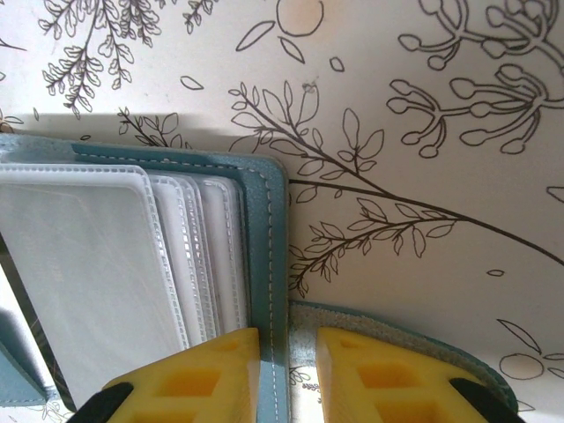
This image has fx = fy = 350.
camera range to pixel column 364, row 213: 7.5cm
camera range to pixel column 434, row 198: 6.9cm
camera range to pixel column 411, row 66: 6.1cm
